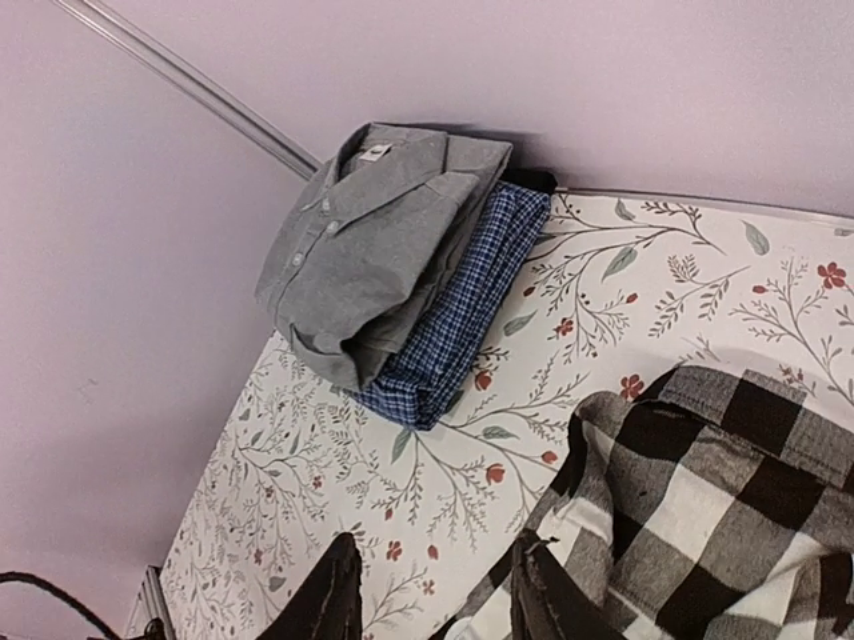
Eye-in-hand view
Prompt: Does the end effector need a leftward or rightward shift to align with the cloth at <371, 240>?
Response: left

